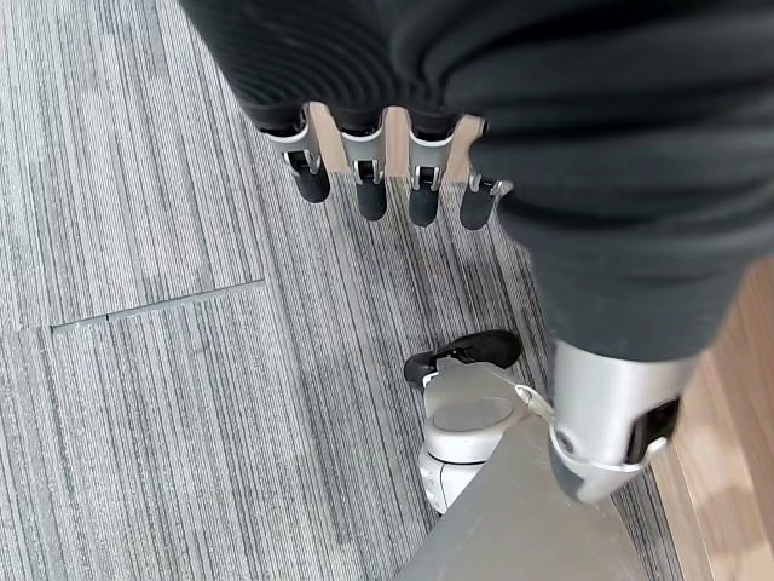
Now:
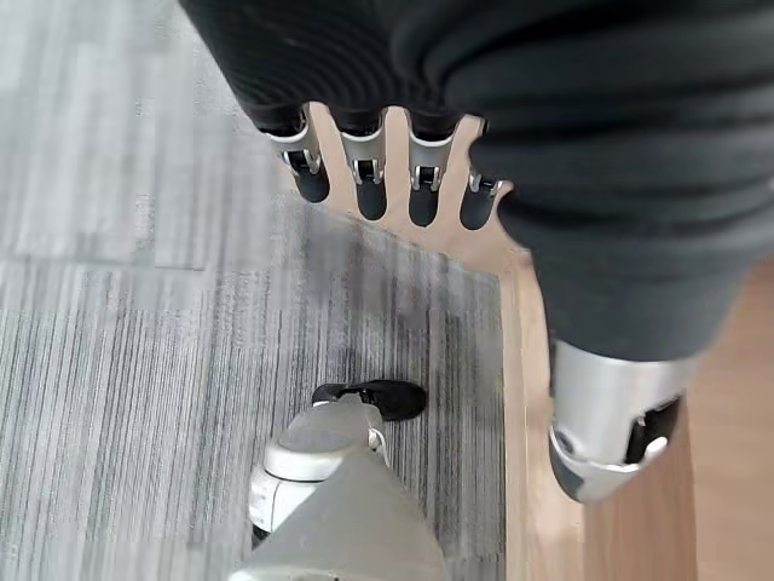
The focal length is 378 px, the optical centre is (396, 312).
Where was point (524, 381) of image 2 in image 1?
hidden
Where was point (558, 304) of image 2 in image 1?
on the gripper
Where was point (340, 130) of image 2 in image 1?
on the gripper
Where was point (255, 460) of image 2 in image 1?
[371, 446]
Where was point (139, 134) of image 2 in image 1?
[162, 167]
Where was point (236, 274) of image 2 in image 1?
[294, 273]
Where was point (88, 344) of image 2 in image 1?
[187, 380]
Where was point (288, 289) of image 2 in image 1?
[348, 274]
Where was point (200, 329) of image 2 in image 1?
[280, 337]
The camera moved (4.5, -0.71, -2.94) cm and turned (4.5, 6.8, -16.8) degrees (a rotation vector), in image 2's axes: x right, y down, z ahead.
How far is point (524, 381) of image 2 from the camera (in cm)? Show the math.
In image 1: hidden, so can't triangulate
Depth ≈ 63.6 cm
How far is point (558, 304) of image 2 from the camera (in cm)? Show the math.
In image 1: it moves with the camera, so can't triangulate
Depth ≈ 6.9 cm
